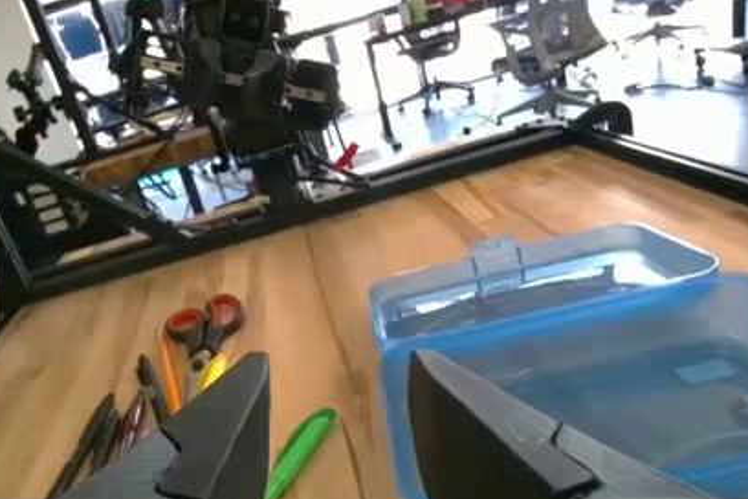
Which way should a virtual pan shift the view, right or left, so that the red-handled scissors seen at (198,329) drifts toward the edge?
Right
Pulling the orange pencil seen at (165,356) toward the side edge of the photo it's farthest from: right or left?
Right
